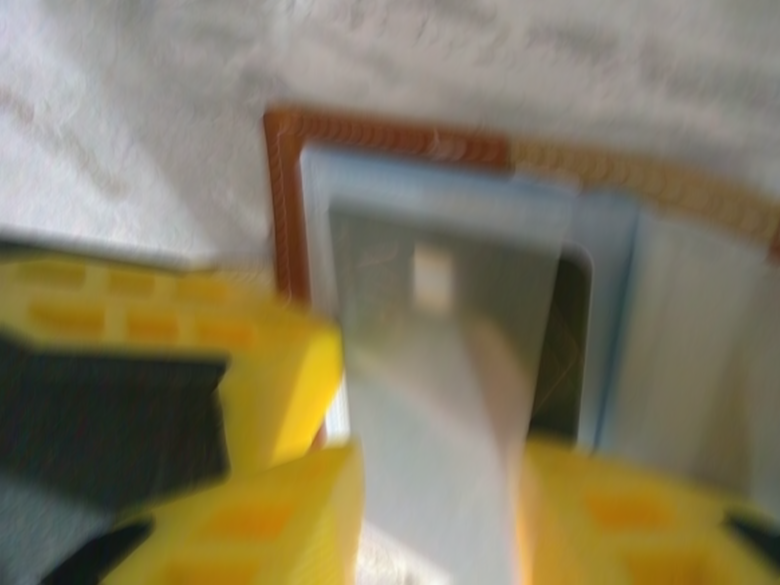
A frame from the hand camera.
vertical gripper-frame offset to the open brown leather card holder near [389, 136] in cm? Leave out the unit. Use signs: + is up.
+5.2
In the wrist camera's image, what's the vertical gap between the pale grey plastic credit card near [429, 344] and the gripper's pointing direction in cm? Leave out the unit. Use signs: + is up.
+1.6
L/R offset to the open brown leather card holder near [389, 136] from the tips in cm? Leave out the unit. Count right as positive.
-0.9
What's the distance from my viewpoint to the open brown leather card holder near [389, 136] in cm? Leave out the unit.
9.8
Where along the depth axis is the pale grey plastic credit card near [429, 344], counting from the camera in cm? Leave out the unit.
9.9
